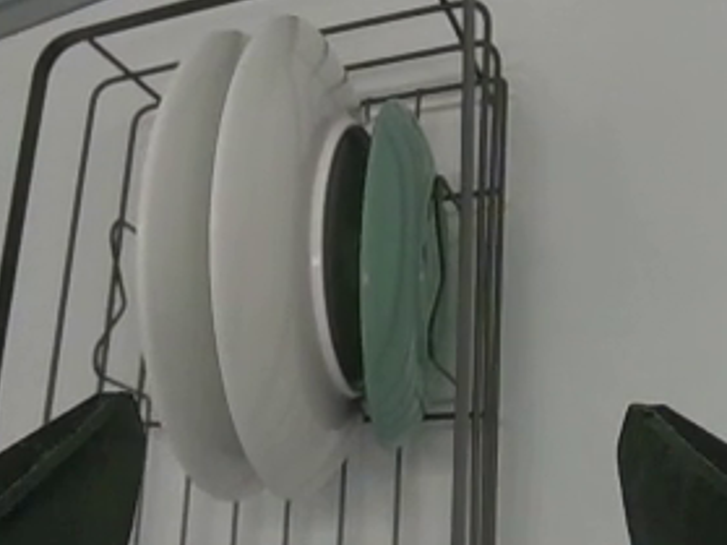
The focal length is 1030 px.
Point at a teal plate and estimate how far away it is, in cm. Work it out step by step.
Pixel: (402, 303)
Endpoints: (399, 103), (399, 444)
Size in the image = 444 - 103 = 341 px
Real size ≈ 14.2 cm
Depth = focal length * real size / size in the image = 1030 * 14.2 / 341 = 42.9 cm
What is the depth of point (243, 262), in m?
0.352
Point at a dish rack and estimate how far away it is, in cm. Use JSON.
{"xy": [465, 499], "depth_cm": 47.5}
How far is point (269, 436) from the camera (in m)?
0.372
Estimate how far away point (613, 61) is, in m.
0.515
